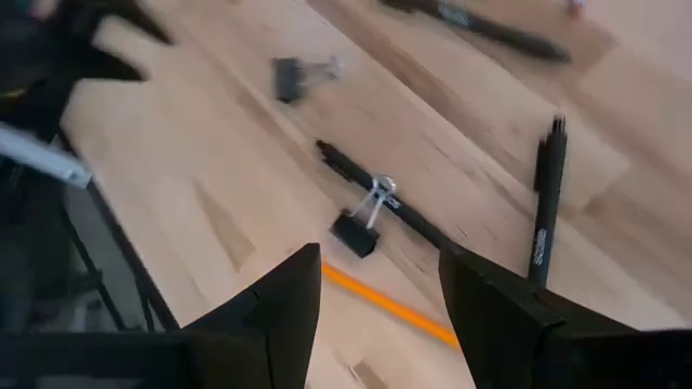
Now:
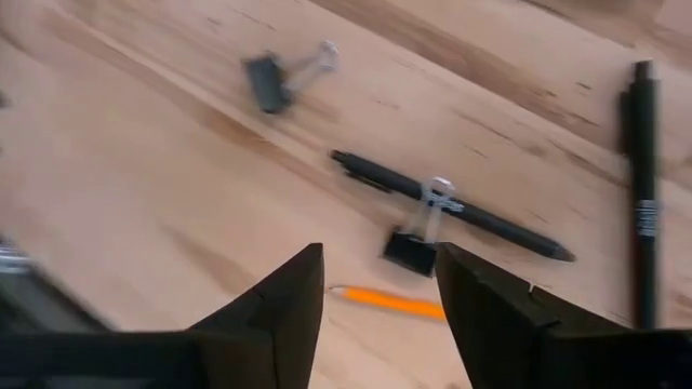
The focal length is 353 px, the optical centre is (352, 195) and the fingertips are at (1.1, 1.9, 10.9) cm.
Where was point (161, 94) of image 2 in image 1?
[216, 74]
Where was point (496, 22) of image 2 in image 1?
[458, 64]
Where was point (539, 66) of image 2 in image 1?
[483, 105]
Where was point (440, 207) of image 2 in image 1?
[382, 200]
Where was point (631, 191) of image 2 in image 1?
[534, 224]
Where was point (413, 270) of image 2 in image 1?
[352, 250]
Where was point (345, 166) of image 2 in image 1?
[325, 154]
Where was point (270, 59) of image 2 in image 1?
[294, 62]
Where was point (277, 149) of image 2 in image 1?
[281, 131]
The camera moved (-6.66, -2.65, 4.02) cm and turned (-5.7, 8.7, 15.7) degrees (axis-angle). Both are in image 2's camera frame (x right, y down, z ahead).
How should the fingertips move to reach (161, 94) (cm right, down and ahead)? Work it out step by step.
Same point in image 1: (216, 74)
Lens distortion: small
With the camera's turn undone = (216, 74) rotated by (5.7, -8.7, -15.7) degrees = (107, 77)
Disparity in x = 107 - 161 = -54 px
Pixels from centre = 107 - 352 = -245 px
Depth = (focal length * move right - pixels from centre * move ahead) / disparity = (353 * (-6.66) - (-245) * 4.02) / (-54) = (-2350.98 - (-984.9)) / (-54) = -1366.08 / (-54) = 25.3 cm
Right of the camera ~ -13.9 cm
Down from the camera ~ -7.3 cm
Offset = (right, down, depth) - fingertips = (-13.9, -7.3, 25.3) - (1.1, 1.9, 10.9) = (-15.0, -9.2, 14.4) cm
Between the fingers? no
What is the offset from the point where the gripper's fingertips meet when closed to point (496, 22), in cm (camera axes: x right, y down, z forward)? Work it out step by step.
Same point in image 1: (458, 64)
Lens distortion: small
With the camera's turn undone = (458, 64) rotated by (5.7, -8.7, -15.7) degrees = (361, 9)
Disparity in x = 361 - 496 = -135 px
Pixels from centre = 361 - 352 = 9 px
Depth = (focal length * move right - pixels from centre * move ahead) / disparity = (353 * (-6.66) - 9 * 4.02) / (-135) = (-2350.98 - 36.18) / (-135) = -2387.16 / (-135) = 17.7 cm
Right of the camera = (x - centre x) * depth / focal length = (496 - 352) * 17.7 / 353 = 7.2 cm
Down from the camera = (y - centre y) * depth / focal length = (22 - 195) * 17.7 / 353 = -8.7 cm
Offset = (right, down, depth) - fingertips = (7.2, -8.7, 17.7) - (1.1, 1.9, 10.9) = (6.1, -10.6, 6.8) cm
Between the fingers? no
